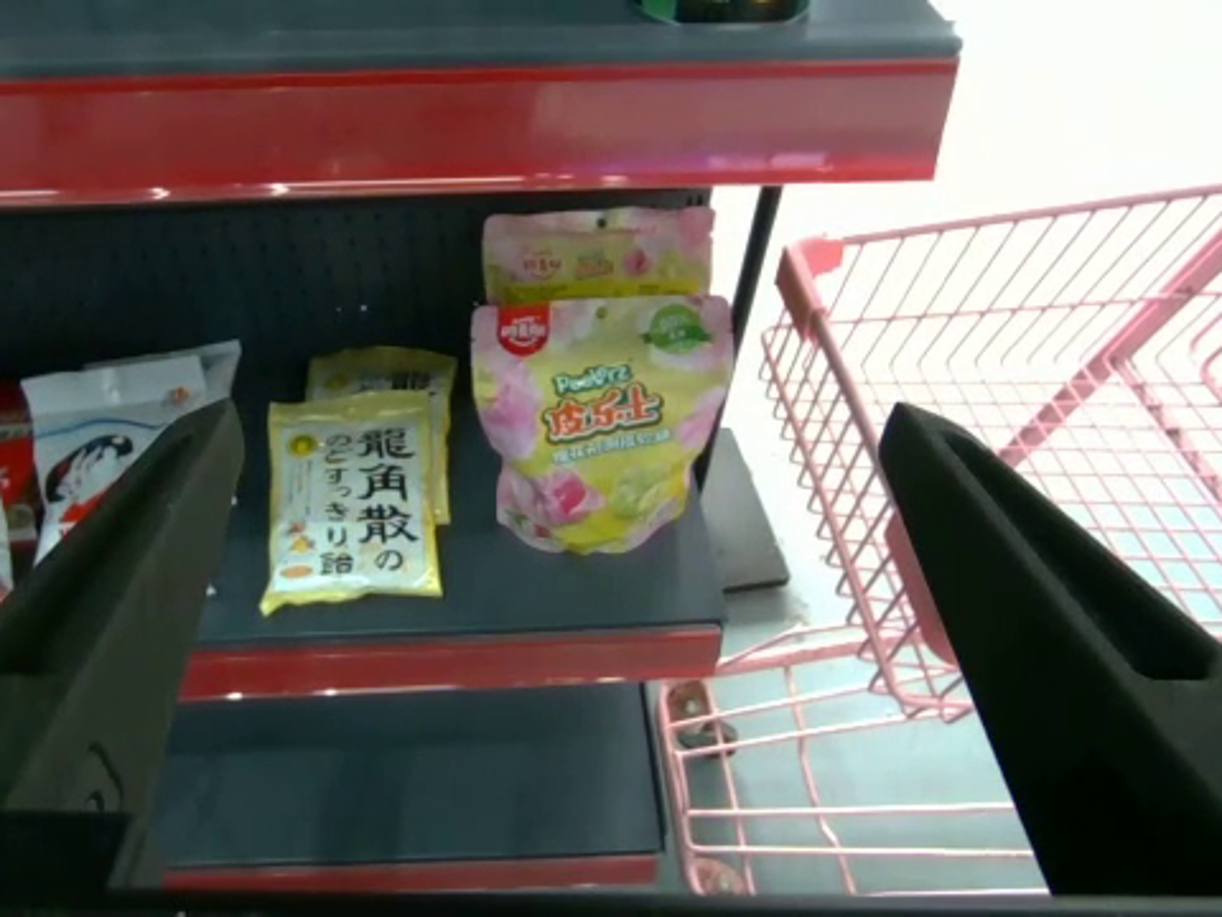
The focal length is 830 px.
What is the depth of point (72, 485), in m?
0.629
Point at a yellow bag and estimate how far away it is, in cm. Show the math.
Pixel: (360, 497)
Opposite edges: (272, 505), (429, 495)
Apparent span = √((429 - 272)² + (505 - 495)²) = 157 px
Physical span ≈ 12.1 cm
Distance = focal length · physical span / apparent span = 830 · 12.1 / 157 = 64.0 cm
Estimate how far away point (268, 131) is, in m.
0.273
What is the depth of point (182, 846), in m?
0.877
